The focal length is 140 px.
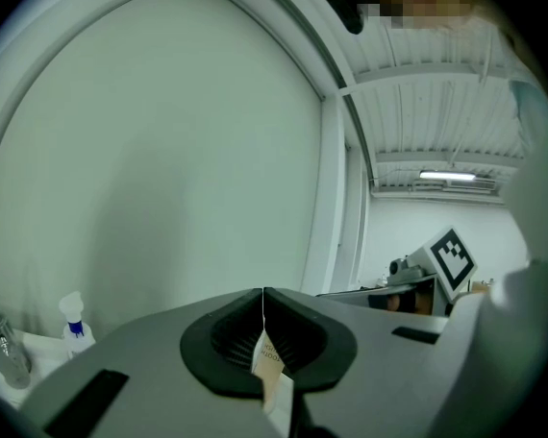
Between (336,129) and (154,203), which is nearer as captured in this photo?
(154,203)

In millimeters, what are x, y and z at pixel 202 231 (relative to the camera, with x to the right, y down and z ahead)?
(-227, 38, 428)

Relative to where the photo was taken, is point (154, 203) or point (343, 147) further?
point (343, 147)

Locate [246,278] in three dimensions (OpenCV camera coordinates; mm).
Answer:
(-115, 253, 584)

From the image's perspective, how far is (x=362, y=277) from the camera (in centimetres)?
298.5

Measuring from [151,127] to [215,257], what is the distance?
17.78 inches

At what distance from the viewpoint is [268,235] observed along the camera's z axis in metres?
0.679

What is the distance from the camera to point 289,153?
2.561ft

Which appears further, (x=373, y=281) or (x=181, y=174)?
(x=373, y=281)

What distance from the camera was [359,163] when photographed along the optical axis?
1778 millimetres

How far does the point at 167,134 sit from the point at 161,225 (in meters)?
0.258

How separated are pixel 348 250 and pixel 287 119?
156.2 centimetres

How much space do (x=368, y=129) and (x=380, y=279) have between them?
9.964 ft

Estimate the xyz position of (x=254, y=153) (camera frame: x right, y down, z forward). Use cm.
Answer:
(-8.0, -27.8, 57.7)

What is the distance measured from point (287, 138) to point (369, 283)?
3.555 metres

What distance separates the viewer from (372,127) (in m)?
1.669

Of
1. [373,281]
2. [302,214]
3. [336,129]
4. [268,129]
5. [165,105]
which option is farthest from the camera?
[373,281]

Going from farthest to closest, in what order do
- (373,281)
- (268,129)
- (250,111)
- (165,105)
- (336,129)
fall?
(373,281) > (336,129) > (268,129) > (250,111) > (165,105)

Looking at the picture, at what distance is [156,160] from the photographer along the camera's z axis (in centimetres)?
30.5

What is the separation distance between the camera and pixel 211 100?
40.0cm

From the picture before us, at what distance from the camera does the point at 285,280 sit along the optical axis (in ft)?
2.687

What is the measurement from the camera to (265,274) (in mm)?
679

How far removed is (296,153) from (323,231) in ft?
1.800
